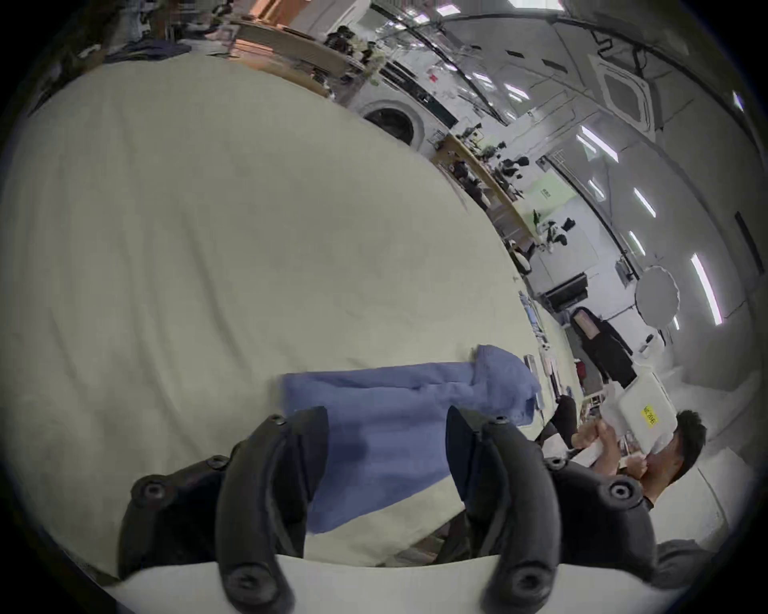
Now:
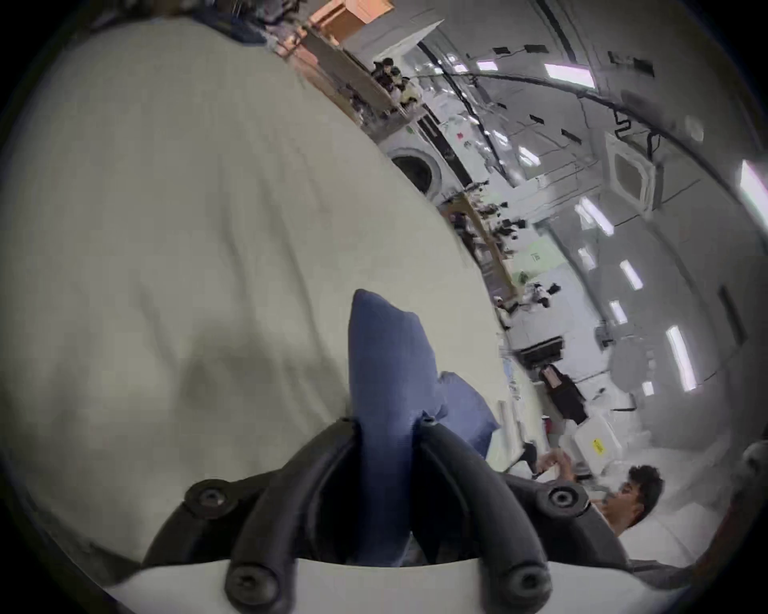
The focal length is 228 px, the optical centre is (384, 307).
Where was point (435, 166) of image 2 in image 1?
[412, 113]
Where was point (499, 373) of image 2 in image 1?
[523, 322]
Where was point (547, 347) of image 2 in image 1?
[572, 286]
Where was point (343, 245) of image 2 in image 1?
[274, 207]
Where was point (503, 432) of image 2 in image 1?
[538, 393]
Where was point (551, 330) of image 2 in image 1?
[573, 268]
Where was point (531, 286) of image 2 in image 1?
[545, 224]
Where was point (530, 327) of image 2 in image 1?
[551, 267]
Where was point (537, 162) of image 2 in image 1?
[526, 97]
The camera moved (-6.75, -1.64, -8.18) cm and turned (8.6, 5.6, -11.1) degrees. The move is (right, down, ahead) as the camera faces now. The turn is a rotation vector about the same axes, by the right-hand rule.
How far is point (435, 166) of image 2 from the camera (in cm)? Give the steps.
In image 1: (412, 113)
Lens distortion: too large to triangulate
Depth by eye ≈ 123.6 cm
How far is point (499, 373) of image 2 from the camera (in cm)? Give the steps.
In image 1: (523, 322)
Lens distortion: too large to triangulate
Depth by eye ≈ 79.9 cm
